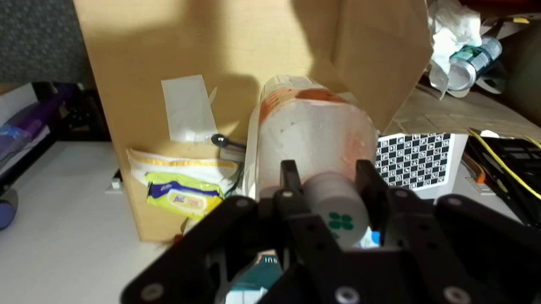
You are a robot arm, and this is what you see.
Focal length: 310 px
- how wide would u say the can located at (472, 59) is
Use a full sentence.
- Measured across, the can located at (472, 59) comes to 2.0 inches.
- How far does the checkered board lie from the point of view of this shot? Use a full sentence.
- The z-distance from the camera to the checkered board is 31.1 inches.
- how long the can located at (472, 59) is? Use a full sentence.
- The overall length of the can located at (472, 59) works out to 4.3 inches.
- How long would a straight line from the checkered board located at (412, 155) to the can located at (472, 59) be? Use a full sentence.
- Measured point to point, the checkered board located at (412, 155) and the can located at (472, 59) are 13.9 inches apart.
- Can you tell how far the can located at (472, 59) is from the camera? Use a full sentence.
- The z-distance from the camera to the can located at (472, 59) is 18.7 inches.
